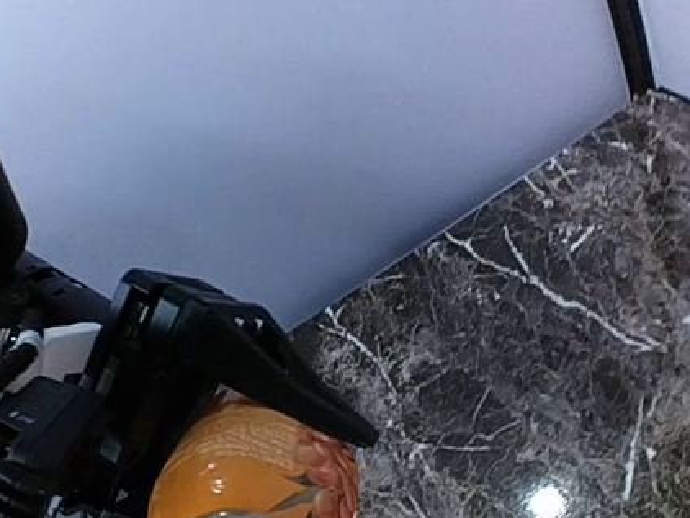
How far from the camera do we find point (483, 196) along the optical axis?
27.42 inches

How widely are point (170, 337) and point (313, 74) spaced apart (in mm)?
434

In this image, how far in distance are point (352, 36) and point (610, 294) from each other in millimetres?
354

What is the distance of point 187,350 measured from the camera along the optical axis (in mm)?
173

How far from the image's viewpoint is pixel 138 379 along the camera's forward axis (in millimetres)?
176

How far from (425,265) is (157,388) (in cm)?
46.4

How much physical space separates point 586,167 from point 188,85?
0.44 metres

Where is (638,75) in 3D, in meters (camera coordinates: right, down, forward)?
(0.401, -0.248, 0.666)

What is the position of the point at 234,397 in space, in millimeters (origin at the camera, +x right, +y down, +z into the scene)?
(-37, 47, 182)

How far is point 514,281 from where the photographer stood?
1.773 feet

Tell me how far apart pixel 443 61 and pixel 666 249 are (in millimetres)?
305

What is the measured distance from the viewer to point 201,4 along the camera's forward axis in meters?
0.48

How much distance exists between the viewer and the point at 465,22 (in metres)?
0.58

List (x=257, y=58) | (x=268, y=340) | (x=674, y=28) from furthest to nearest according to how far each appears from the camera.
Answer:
(x=674, y=28)
(x=257, y=58)
(x=268, y=340)

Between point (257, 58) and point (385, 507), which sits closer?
point (385, 507)

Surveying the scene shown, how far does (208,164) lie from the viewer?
0.56m

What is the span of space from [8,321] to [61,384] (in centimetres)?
7.3

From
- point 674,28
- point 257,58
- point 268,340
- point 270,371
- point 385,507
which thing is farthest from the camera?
point 674,28

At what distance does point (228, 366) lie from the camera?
175 mm

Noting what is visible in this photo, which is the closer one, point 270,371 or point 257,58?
point 270,371

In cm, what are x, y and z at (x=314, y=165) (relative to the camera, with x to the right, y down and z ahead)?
(-3.2, -10.0, 59.9)

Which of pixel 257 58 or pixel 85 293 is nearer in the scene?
pixel 85 293

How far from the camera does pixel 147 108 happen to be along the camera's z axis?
507mm
